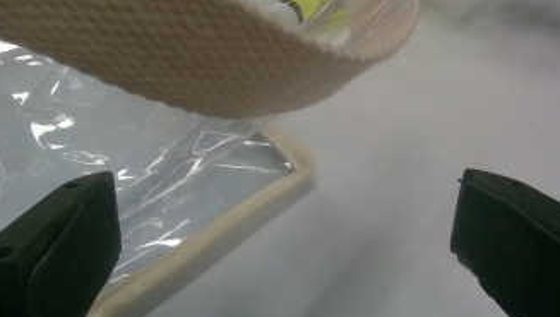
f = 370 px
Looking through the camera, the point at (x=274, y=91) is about 6.8cm away.
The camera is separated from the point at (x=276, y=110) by 7.5cm.
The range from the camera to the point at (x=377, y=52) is 7.6cm.
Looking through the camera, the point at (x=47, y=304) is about 5.9cm away.
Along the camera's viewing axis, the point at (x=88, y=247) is 7.3cm out.
